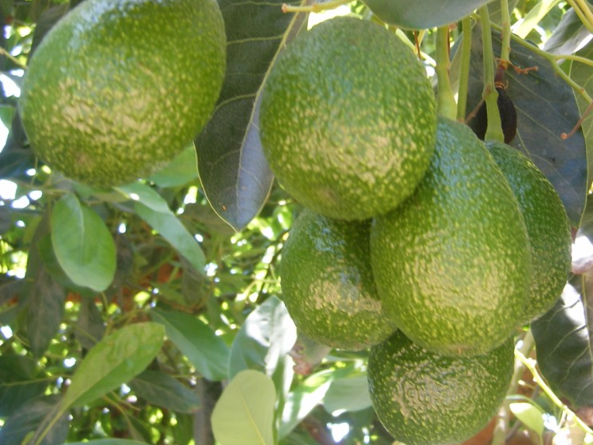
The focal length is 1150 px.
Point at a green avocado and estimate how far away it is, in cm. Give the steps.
Position in the image: (454, 252)
Edges: (451, 354), (459, 123)
Apparent size = √((459 − 451)² + (354 − 123)²) = 231 px
Actual size ≈ 9.8 cm
Depth = focal length × actual size / apparent size = 1150 × 9.8 / 231 = 48.8 cm
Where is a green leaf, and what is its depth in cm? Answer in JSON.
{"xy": [240, 92], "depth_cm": 57.8}
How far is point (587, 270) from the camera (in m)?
0.671
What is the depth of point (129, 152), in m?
0.466
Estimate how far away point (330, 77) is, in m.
0.468
